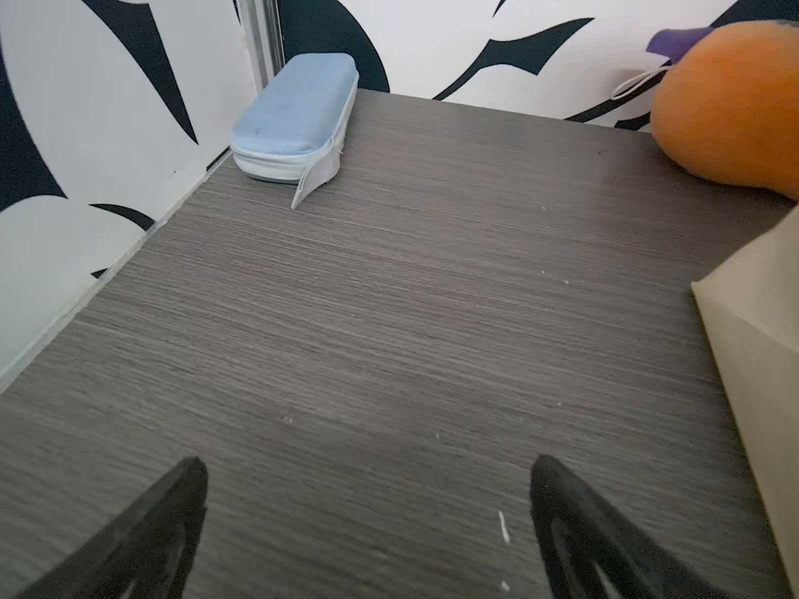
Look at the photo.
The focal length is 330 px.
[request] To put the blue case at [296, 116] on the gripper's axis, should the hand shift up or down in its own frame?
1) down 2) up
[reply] 2)
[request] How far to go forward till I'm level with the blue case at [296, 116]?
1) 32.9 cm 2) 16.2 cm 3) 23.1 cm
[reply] 3)
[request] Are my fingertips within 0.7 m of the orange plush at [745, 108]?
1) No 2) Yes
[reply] 2)
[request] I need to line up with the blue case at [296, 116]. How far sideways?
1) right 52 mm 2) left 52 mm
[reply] 2)
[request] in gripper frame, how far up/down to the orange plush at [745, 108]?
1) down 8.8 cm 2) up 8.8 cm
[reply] 2)
